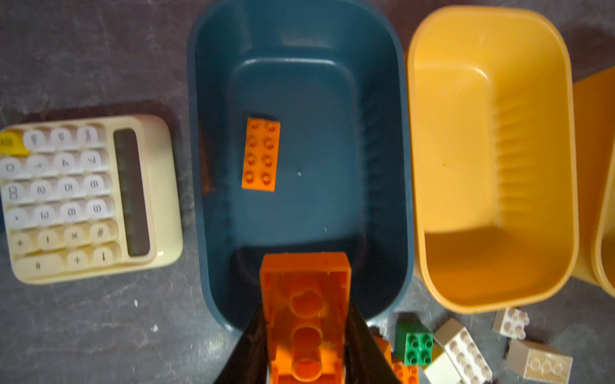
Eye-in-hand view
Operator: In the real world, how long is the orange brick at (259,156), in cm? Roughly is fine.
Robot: around 6cm
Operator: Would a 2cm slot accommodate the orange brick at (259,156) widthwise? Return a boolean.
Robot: false
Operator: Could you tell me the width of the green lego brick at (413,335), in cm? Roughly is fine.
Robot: around 4cm
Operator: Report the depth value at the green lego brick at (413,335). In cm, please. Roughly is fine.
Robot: around 23cm
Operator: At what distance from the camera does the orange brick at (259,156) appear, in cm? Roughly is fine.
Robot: around 21cm
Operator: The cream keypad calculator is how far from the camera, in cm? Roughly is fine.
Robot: around 18cm
